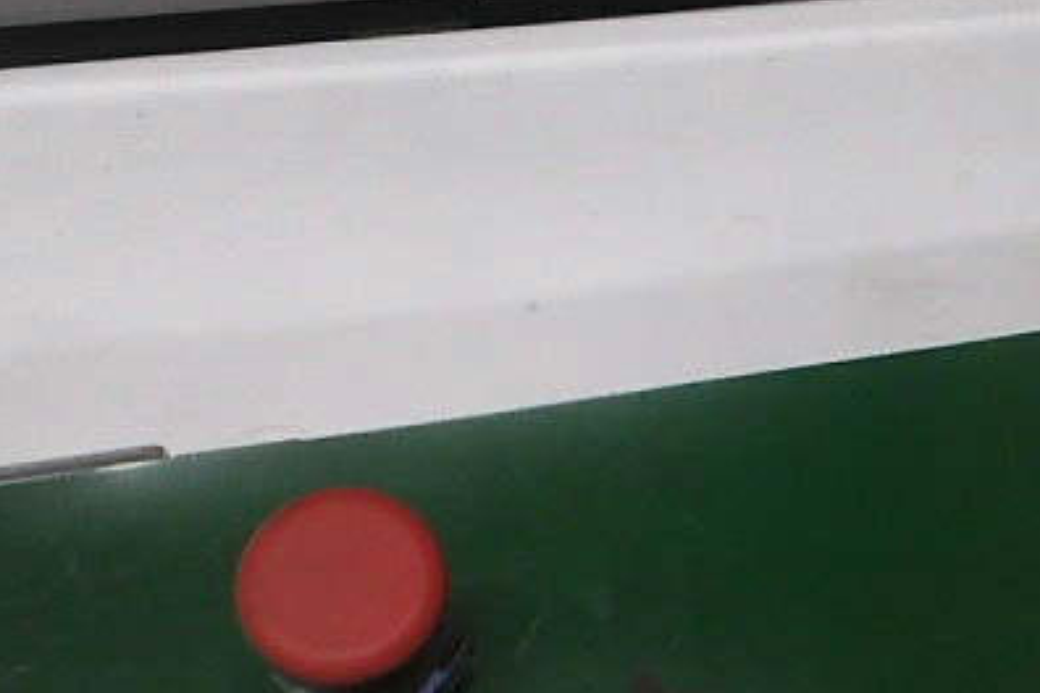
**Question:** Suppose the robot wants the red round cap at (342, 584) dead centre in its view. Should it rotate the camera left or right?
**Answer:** left

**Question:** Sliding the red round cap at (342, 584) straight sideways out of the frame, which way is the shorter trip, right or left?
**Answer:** left

